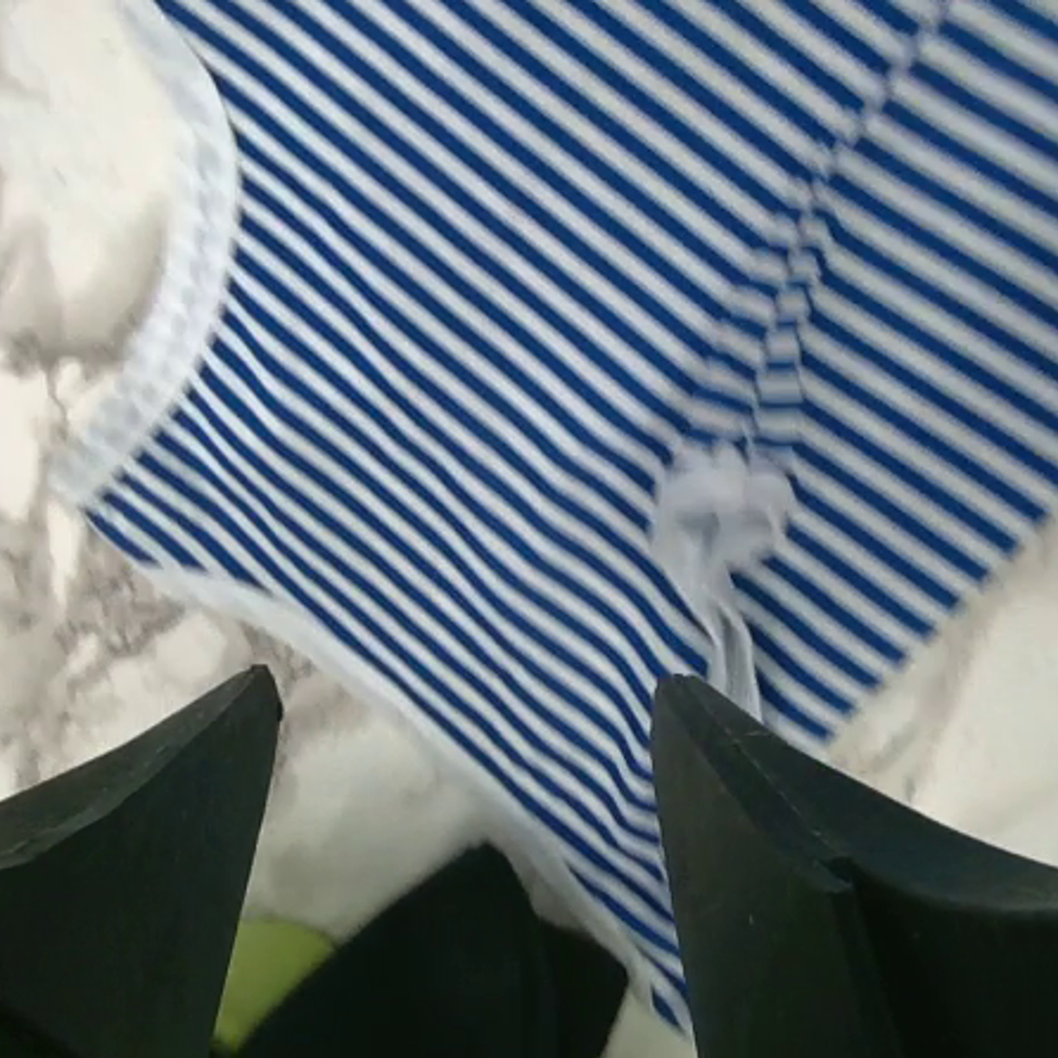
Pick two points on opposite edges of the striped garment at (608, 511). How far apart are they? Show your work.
Real span ≈ 30.2 cm
Opposite edges: (88, 511), (1049, 511)
Span in pixels = 1049 − 88 = 961 px
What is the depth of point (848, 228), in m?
0.232
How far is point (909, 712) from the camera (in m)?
0.254
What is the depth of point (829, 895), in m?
0.072
